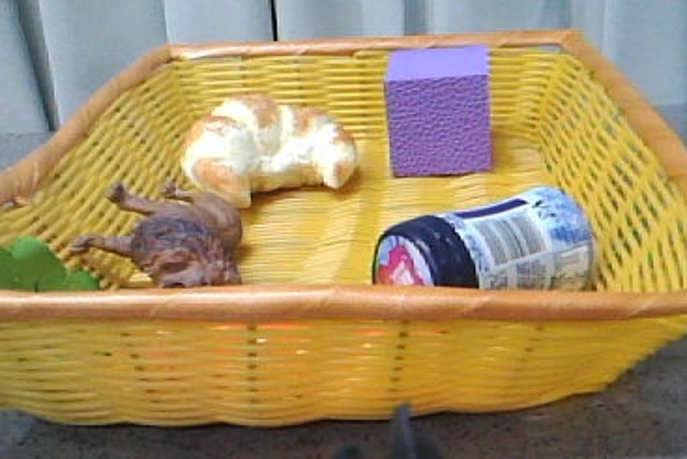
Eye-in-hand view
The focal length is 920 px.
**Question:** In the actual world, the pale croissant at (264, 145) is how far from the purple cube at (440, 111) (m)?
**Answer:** approximately 0.102m

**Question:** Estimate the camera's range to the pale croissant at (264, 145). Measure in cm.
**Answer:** approximately 51.9cm

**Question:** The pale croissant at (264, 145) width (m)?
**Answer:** approximately 0.055m

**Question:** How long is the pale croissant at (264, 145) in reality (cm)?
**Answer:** approximately 9.5cm

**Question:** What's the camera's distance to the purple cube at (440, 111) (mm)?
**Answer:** approximately 526mm

